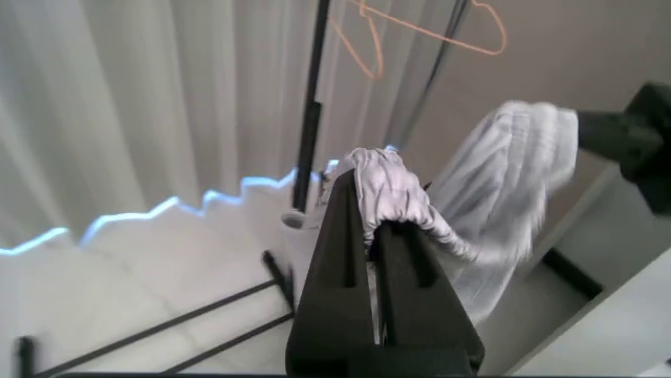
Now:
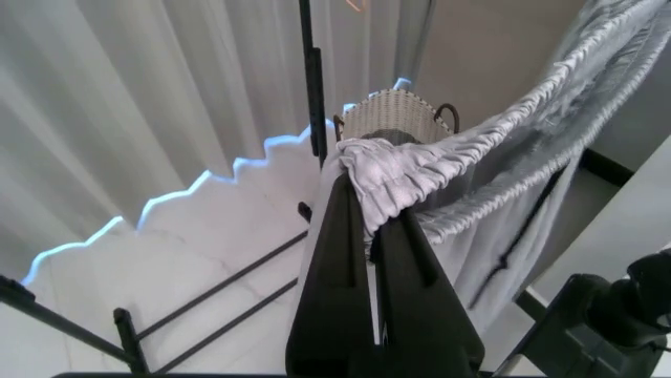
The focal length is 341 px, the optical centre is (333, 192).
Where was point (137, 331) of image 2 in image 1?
[41, 369]
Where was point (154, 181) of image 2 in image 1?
[114, 197]
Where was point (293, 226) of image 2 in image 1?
[254, 274]
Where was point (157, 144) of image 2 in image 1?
[128, 160]
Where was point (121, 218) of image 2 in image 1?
[63, 231]
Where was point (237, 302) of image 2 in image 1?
[171, 352]
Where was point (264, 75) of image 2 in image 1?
[258, 114]
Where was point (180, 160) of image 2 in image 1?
[149, 180]
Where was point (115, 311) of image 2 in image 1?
[21, 339]
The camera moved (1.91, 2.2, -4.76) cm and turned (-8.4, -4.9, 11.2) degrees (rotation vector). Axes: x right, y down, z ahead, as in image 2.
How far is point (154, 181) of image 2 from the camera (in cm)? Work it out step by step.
Same point in image 1: (114, 197)
Lens distortion: small
With the camera's turn undone = (114, 197) rotated by (8.4, 4.9, -11.2) degrees = (153, 186)
Shift in y = 186 - 181 = 5 px, too small to triangulate
Depth by eye ≈ 134.8 cm
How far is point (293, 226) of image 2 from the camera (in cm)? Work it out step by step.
Same point in image 1: (254, 274)
Lens distortion: small
With the camera's turn undone = (254, 274) rotated by (8.4, 4.9, -11.2) degrees = (298, 232)
Shift in y = 232 - 226 = 6 px, too small to triangulate
Depth by eye ≈ 132.9 cm
